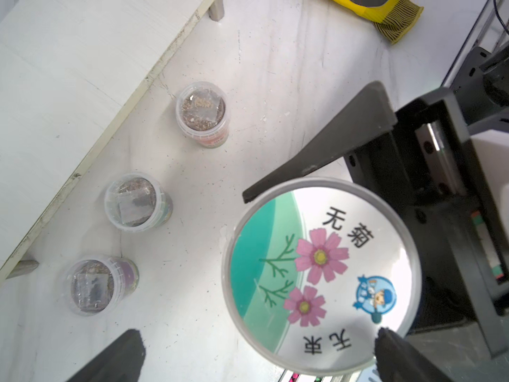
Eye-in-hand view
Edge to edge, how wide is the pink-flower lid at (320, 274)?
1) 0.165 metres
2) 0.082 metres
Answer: 2
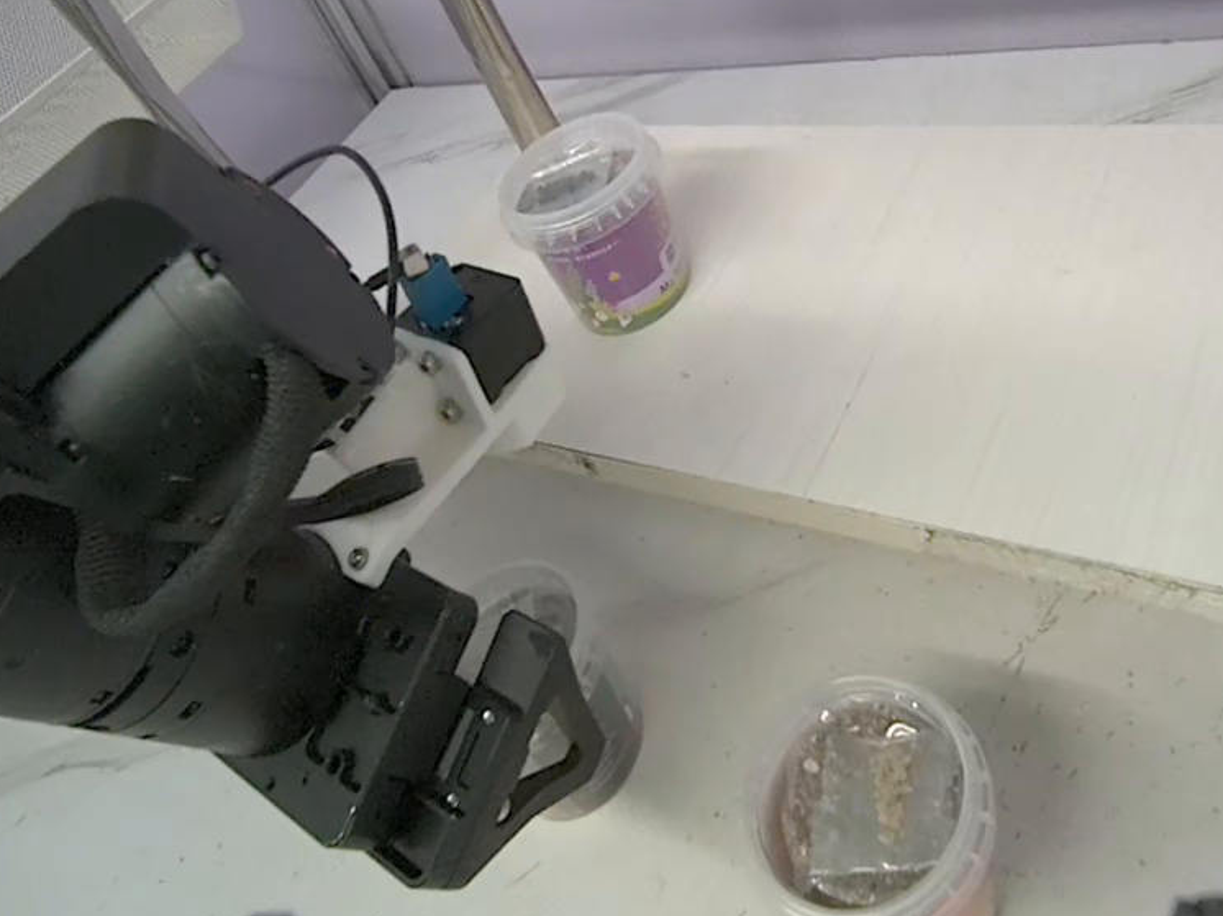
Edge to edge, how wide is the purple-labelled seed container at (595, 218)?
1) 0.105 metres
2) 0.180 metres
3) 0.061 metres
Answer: 3
